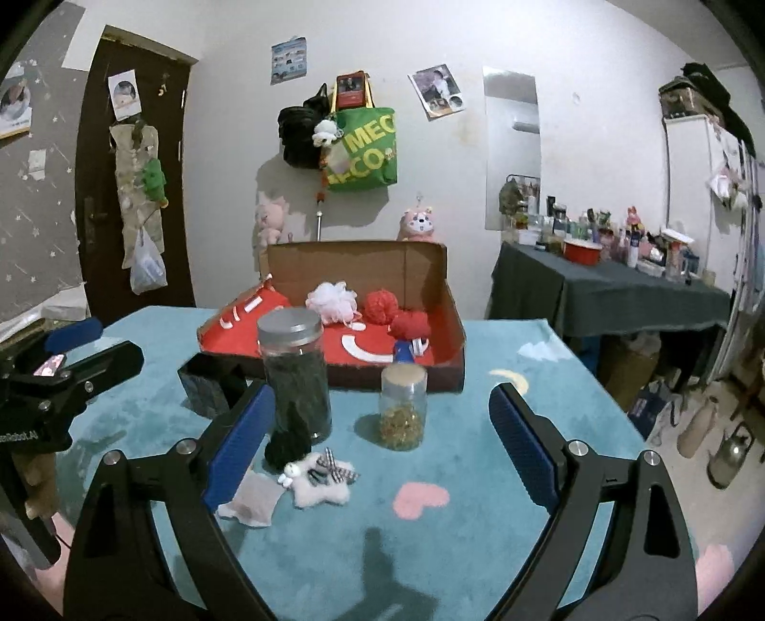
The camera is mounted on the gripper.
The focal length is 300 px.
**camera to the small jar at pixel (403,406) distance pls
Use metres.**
The camera is 0.242 m from the small jar at pixel (403,406).

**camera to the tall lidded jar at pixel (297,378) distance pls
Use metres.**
The camera is 0.235 m from the tall lidded jar at pixel (297,378).

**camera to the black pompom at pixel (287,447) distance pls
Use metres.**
The camera is 0.226 m from the black pompom at pixel (287,447).

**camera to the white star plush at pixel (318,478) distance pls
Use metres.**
The camera is 0.212 m from the white star plush at pixel (318,478).

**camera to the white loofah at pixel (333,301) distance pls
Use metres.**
The camera is 0.504 m from the white loofah at pixel (333,301).

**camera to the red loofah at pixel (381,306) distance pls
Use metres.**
The camera is 0.510 m from the red loofah at pixel (381,306).

